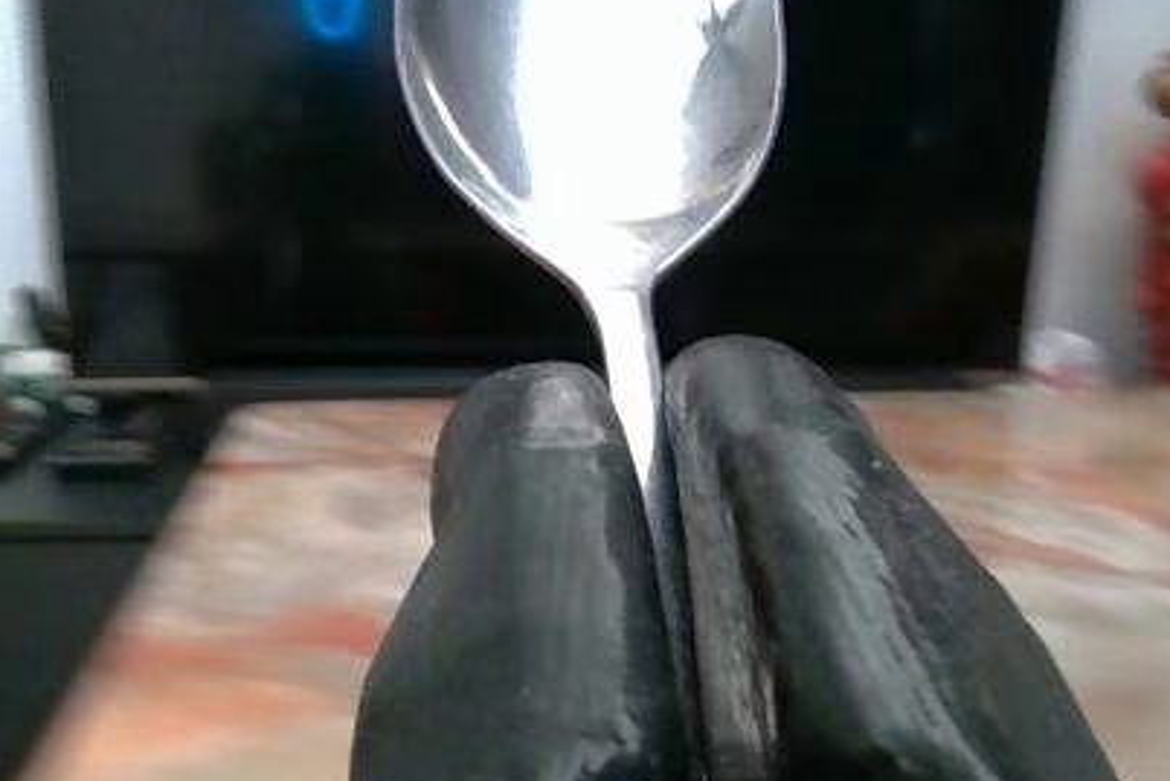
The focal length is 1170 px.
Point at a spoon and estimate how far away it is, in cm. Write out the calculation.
Location: (596, 7)
Opposite edges: (482, 213), (783, 27)
Apparent size = √((783 - 482)² + (213 - 27)²) = 354 px
True size ≈ 3.6 cm
Depth = focal length · true size / apparent size = 1170 · 3.6 / 354 = 11.9 cm
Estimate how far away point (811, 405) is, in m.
0.080
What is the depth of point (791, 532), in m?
0.067
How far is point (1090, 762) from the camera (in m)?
0.065
